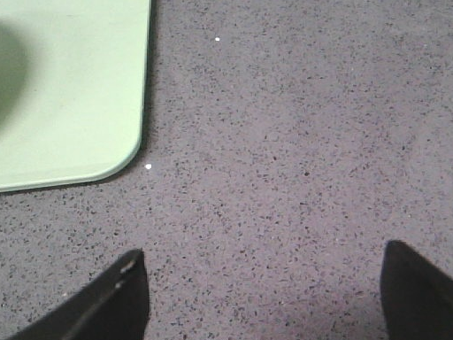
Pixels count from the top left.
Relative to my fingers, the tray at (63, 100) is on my left.
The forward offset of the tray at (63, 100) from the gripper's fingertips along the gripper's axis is 26.3 centimeters.
